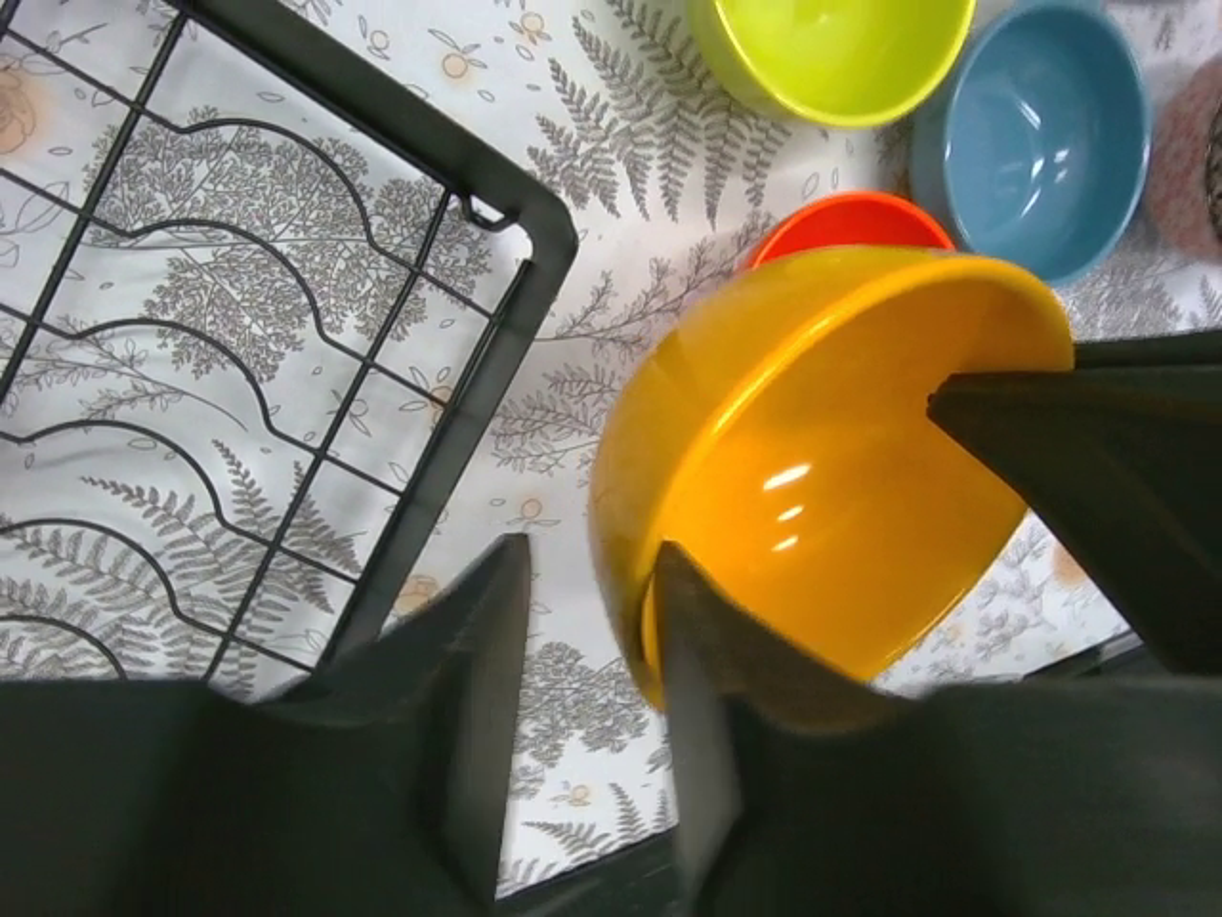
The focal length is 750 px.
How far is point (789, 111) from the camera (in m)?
0.25
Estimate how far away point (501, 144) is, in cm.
27.8
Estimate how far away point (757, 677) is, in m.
0.08
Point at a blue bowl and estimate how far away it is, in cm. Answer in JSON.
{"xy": [1033, 138], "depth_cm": 34.4}
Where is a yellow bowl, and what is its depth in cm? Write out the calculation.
Location: (829, 62)
Endpoints: (709, 63), (951, 63)
Size in the image = 951 - 709 = 242 px
Real size ≈ 8.9 cm
Distance = focal length × real size / size in the image = 750 × 8.9 / 242 = 27.6 cm
